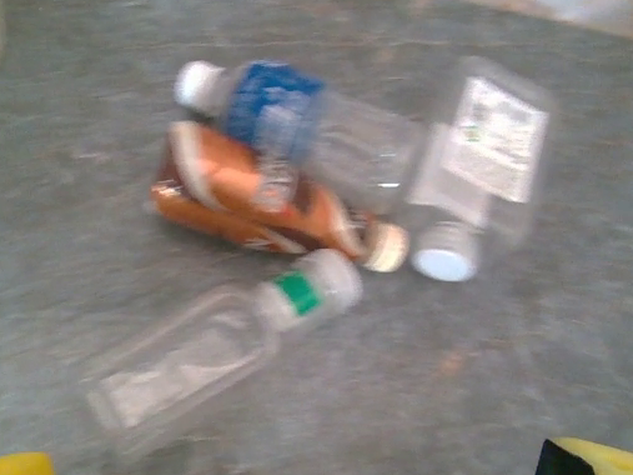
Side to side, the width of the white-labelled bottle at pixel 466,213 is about 9 cm.
